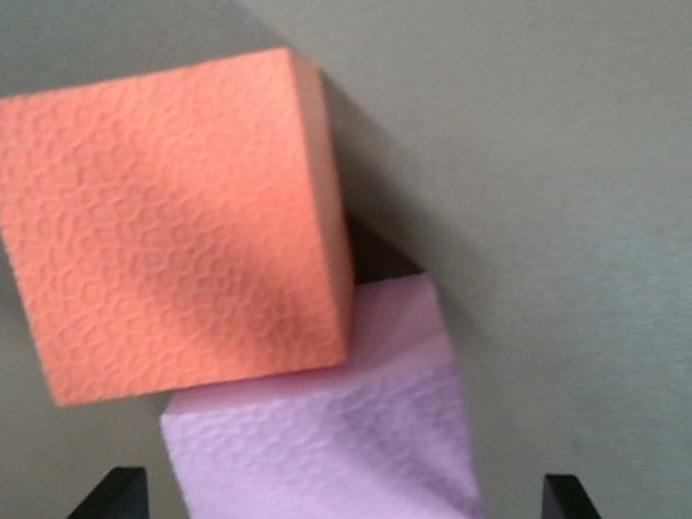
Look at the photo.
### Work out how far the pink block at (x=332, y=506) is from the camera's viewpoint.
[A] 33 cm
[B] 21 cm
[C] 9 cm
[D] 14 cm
D

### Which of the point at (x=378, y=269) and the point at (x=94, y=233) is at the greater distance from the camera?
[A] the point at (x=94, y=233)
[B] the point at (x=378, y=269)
B

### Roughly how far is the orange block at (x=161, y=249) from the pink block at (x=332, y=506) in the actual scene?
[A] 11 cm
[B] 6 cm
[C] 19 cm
B

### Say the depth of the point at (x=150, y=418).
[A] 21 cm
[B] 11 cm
A

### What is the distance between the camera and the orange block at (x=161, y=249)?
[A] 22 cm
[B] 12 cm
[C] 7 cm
B

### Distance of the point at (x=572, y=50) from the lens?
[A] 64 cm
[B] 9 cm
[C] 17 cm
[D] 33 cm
C

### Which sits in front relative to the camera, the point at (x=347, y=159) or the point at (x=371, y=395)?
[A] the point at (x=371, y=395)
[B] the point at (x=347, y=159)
A

